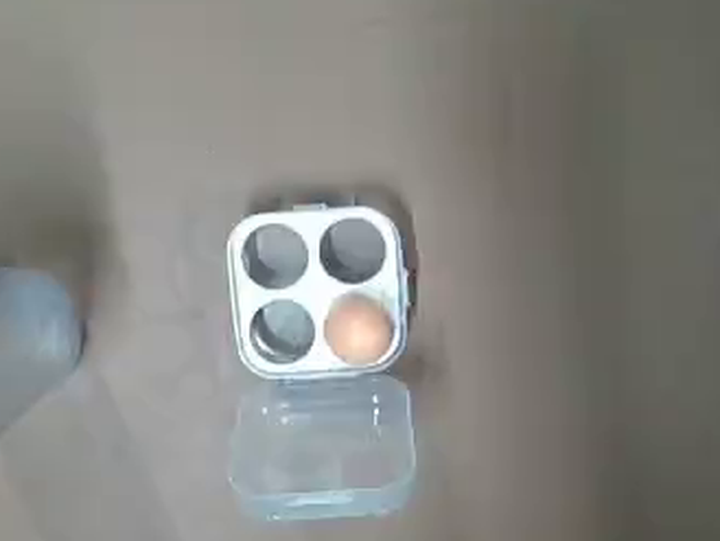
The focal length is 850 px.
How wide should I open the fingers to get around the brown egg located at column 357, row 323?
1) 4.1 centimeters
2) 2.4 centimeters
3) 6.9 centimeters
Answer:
1
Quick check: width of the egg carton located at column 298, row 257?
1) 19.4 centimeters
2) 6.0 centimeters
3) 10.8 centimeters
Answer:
3
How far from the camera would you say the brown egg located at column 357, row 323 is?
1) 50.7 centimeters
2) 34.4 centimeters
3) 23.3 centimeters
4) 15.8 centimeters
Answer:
1
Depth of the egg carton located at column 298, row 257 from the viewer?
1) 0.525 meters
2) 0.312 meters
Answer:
1
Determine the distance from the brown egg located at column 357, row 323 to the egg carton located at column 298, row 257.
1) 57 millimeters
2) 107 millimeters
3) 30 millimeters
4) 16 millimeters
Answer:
1
